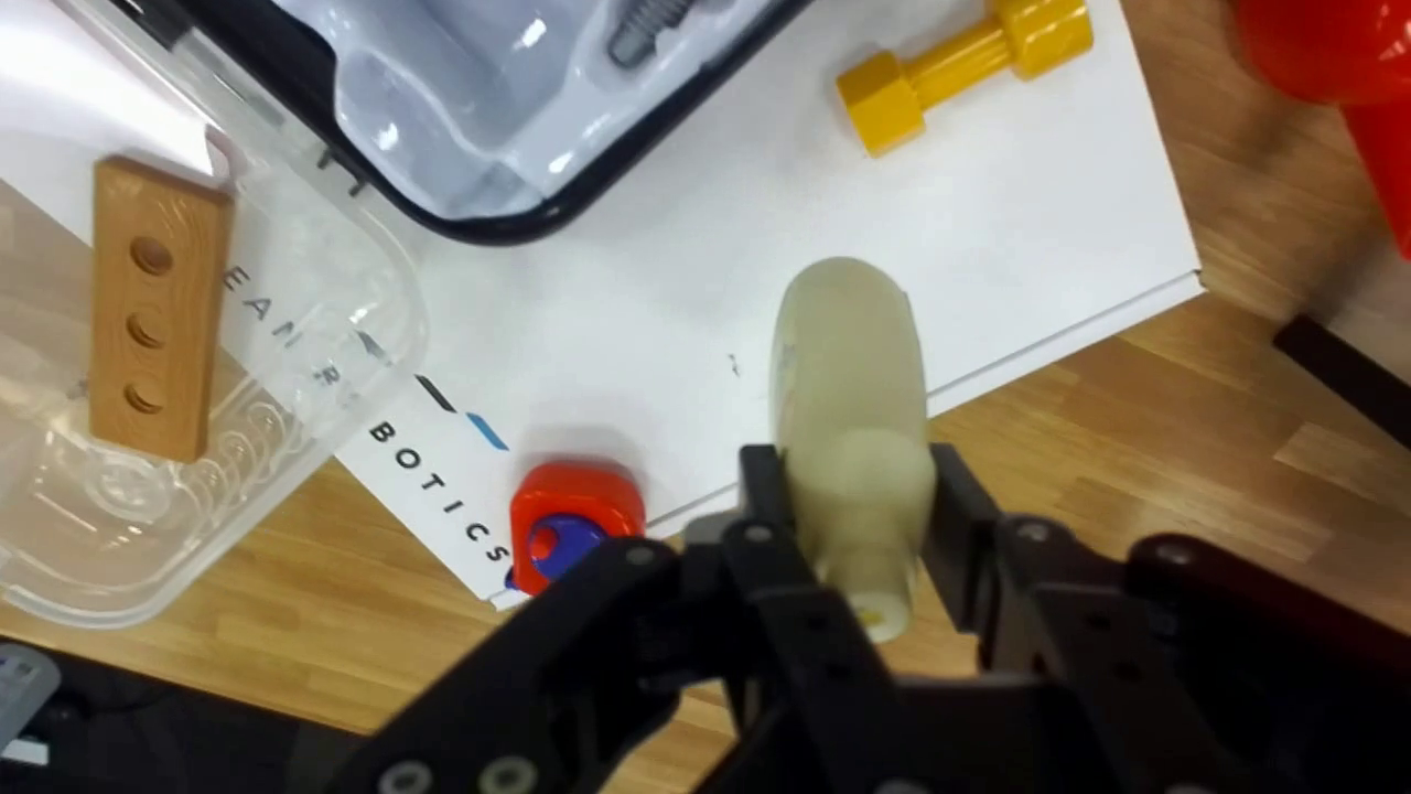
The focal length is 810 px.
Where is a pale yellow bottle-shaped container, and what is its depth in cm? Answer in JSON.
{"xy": [849, 363], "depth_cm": 17.1}
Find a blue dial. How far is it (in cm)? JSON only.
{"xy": [573, 523], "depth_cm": 31.5}
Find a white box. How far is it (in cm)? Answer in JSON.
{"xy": [661, 342], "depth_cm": 30.6}
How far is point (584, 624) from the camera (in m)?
0.103
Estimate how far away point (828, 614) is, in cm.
9.9
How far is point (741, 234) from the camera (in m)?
0.285
